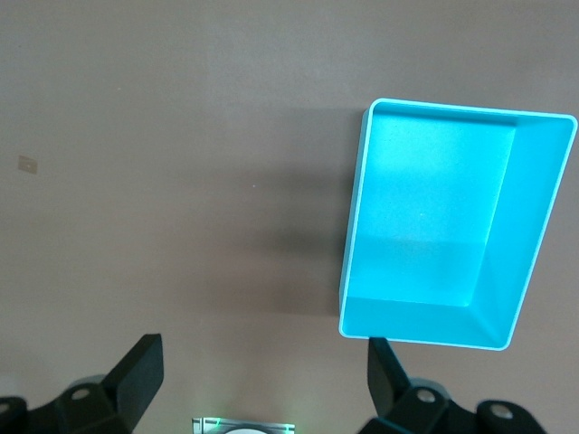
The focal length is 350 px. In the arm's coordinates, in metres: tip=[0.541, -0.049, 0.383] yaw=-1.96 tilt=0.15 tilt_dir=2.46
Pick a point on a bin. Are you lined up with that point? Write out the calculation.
Bin: at (434, 226)
Going straight down, the gripper lands at: (292, 193)
Error right in the picture: about 0.221 m
Error up in the picture: about -0.055 m
Picture right, in the arm's axes = (cos(yaw), sin(yaw)) = (cos(-1.96), sin(-1.96)) = (-0.379, -0.925)
Picture up, in the arm's axes = (-sin(yaw), cos(yaw)) = (0.925, -0.379)
Move = error right * picture right + error up * picture up = 0.221 * (-0.379, -0.925) + (-0.055) * (0.925, -0.379) = (-0.135, -0.184) m
Target = tip + move = (0.541, -0.049) + (-0.135, -0.184) = (0.406, -0.233) m
Distance to move = sqrt((-0.135)^2 + (-0.184)^2) = 0.228 m
Lined up (within 0.02 m)? 0.228 >= 0.02, so no
